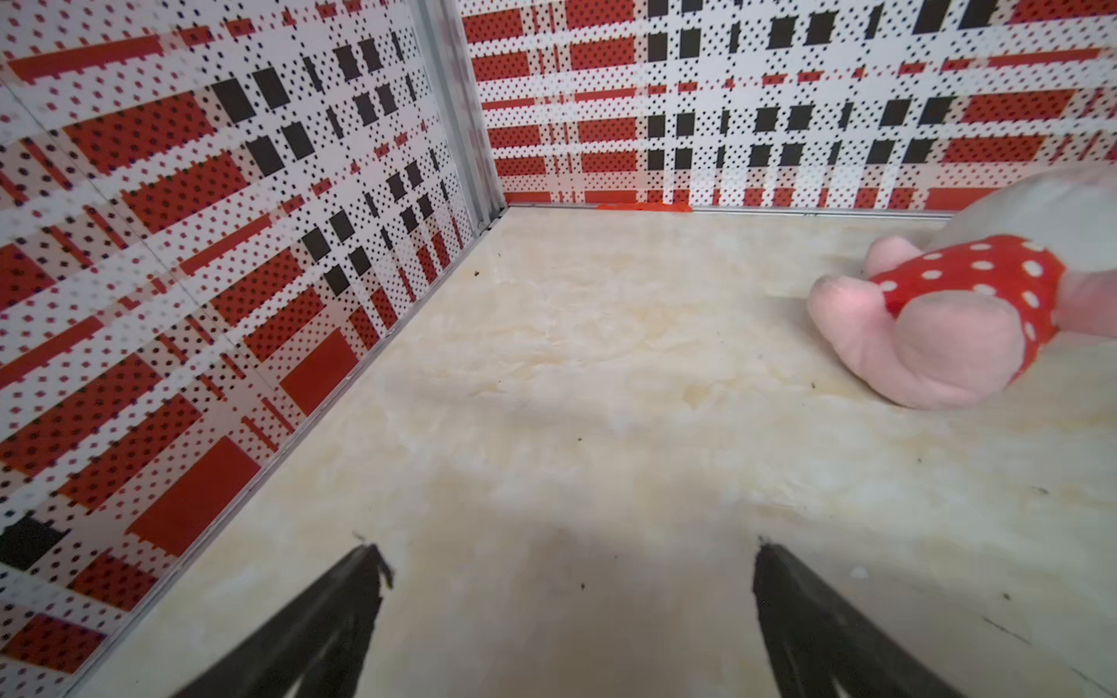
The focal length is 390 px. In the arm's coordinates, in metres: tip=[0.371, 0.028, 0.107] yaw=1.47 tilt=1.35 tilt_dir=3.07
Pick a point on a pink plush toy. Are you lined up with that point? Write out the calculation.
Pink plush toy: at (956, 311)
Going straight down, the gripper lands at: (594, 686)
Offset right in the image ≈ 0.168 m
Offset up in the image ≈ 0.096 m
Image right, in the arm's axes = (cos(yaw), sin(yaw)) = (cos(1.47), sin(1.47)) = (0.101, 0.995)
Image up, in the arm's axes = (-sin(yaw), cos(yaw)) = (-0.995, 0.101)
Move = offset right · image right + offset up · image up = 0.168 · (0.101, 0.995) + 0.096 · (-0.995, 0.101) = (-0.079, 0.177) m
Target = tip + move = (0.371, 0.028) + (-0.079, 0.177) = (0.292, 0.205) m
Distance to move = √((-0.079)² + 0.177²) = 0.194 m
Lined up (within 0.02 m)? 0.194 ≥ 0.02, so no
